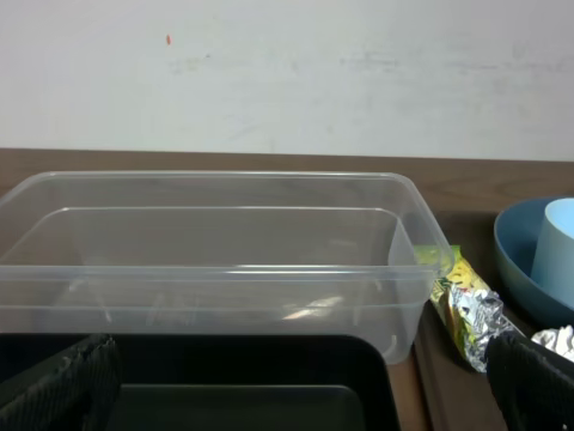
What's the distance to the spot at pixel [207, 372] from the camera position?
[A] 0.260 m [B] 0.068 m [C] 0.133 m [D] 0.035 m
A
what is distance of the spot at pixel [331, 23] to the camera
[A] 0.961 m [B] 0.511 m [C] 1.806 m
B
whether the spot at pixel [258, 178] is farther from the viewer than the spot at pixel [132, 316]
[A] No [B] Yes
B
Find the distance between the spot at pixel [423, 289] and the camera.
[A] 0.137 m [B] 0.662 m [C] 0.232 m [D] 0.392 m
C
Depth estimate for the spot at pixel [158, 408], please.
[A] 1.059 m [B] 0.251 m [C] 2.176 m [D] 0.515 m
B
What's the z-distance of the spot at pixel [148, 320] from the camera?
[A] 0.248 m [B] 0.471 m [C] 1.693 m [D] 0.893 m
A
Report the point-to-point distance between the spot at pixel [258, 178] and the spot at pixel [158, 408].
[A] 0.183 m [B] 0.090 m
A
